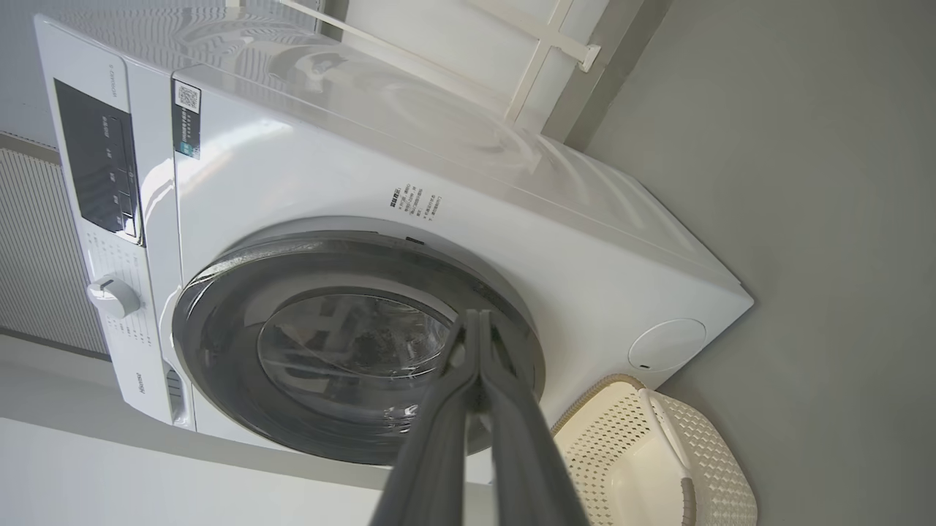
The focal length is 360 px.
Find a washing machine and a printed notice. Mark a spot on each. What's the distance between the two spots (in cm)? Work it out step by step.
Washing machine: pixel (313, 205), depth: about 35.8 cm
Printed notice: pixel (414, 199), depth: about 35.5 cm
Gap across the image: about 10.1 cm
Depth gap = 35.8 - 35.5 = 0.3 cm
Total distance = sqrt(gap across the image^2 + depth gap^2) = sqrt(10.1^2 + 0.3^2) = 10.1 cm
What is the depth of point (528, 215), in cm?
36.9
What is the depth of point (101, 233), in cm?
36.3
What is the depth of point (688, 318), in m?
0.466
